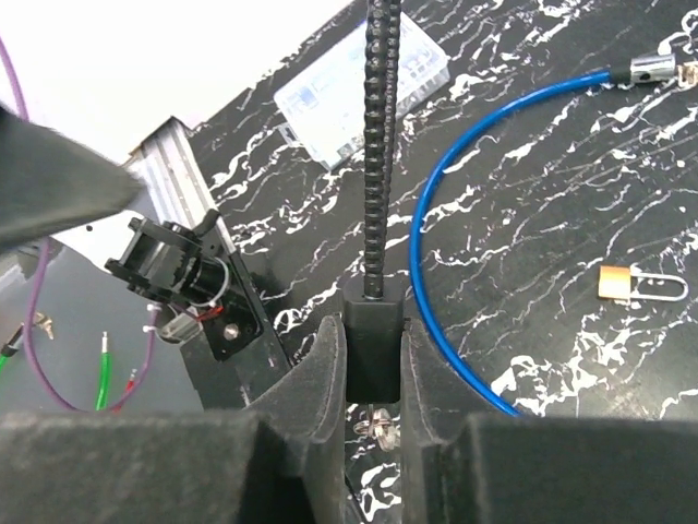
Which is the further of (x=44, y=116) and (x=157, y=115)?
(x=157, y=115)

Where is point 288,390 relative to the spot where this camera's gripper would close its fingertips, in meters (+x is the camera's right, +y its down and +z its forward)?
(-0.020, 0.003, -0.060)

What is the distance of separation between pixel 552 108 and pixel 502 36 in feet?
0.43

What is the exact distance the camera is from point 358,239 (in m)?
0.56

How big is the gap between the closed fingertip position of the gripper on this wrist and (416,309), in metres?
0.35

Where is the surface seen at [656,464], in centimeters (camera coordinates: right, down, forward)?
(2.1, 1.4, 3.0)

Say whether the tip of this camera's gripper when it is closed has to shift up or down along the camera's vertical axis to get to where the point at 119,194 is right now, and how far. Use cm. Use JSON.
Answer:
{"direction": "up", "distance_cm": 4.2}

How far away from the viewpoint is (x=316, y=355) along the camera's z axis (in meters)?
0.11

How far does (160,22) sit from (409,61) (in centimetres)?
35.1

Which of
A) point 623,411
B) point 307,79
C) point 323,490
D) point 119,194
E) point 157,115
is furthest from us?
point 157,115

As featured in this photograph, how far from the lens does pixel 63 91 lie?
680 mm

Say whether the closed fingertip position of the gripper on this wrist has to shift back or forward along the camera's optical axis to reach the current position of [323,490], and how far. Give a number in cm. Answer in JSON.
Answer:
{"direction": "back", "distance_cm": 8.7}

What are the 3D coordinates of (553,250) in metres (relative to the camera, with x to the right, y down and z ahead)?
(0.205, -0.011, 0.458)

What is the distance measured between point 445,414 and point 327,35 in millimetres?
730

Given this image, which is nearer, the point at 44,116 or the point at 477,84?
the point at 477,84

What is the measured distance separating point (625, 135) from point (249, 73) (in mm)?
549

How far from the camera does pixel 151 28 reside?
665 mm

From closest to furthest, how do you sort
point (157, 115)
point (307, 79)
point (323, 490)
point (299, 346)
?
point (323, 490) → point (299, 346) → point (307, 79) → point (157, 115)

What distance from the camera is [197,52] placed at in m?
0.72

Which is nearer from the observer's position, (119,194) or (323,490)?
(323,490)

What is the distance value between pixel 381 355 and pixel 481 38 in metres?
0.57

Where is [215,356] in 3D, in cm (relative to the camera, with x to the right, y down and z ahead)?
(-16.0, 11.4, 58.3)

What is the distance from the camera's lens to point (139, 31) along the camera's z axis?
66.1 cm

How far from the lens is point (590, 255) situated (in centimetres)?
44.1

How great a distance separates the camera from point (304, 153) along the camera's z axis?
25.33 inches

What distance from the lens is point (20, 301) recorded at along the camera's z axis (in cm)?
78.8

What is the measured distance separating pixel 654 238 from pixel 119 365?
0.65m
